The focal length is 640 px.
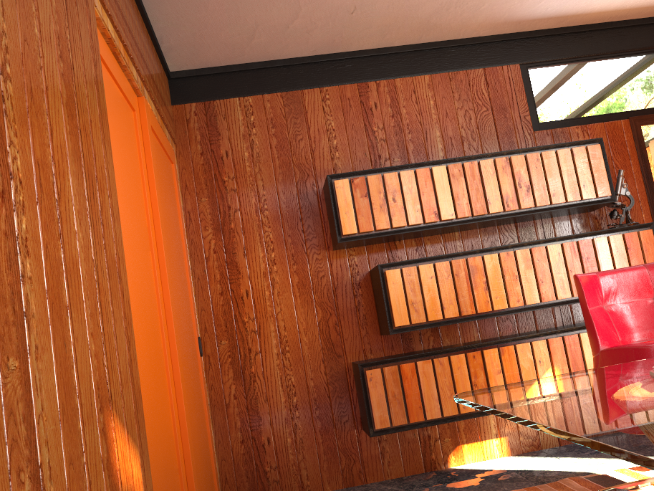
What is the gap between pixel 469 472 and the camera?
3.48 meters

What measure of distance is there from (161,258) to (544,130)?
256cm

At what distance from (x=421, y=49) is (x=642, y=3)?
141 centimetres

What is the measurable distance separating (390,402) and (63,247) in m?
2.37

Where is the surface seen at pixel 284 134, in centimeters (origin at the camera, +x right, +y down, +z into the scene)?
(-26, -68, 388)

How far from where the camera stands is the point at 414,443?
3.67m

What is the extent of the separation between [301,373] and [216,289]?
0.69 m

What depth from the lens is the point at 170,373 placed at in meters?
2.67

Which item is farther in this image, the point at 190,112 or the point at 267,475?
the point at 190,112

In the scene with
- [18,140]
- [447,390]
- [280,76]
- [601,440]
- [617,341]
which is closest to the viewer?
[601,440]

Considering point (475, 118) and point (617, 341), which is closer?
point (617, 341)

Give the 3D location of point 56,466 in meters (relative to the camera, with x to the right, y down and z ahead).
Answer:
(-0.48, 0.39, 1.13)

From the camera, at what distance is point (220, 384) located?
364cm

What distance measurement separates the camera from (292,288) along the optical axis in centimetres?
375

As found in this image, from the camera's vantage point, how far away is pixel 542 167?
12.1 ft

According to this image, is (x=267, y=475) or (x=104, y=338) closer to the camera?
(x=104, y=338)

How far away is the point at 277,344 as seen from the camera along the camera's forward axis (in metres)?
3.69

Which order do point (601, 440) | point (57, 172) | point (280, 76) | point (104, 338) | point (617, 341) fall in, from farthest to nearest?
point (280, 76) > point (617, 341) > point (104, 338) > point (57, 172) > point (601, 440)

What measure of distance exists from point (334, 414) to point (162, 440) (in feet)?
4.86

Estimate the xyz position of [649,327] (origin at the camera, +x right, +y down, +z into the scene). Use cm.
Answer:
(141, 36, 275)

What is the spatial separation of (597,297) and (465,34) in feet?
6.65

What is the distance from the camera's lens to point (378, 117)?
395cm

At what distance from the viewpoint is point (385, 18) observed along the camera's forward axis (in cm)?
361
